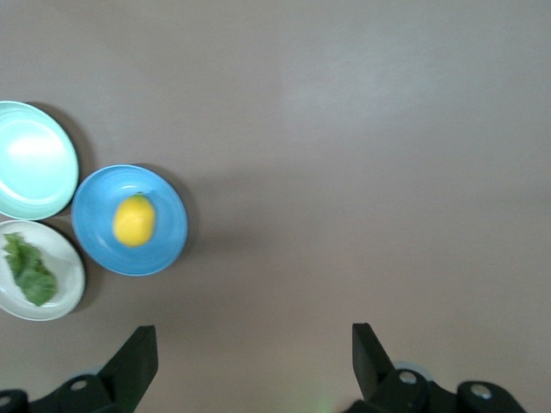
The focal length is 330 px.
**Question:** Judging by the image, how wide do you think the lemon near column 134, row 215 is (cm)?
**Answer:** 6.3 centimeters.

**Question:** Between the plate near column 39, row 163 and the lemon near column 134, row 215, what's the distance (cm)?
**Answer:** 20.3 centimeters.

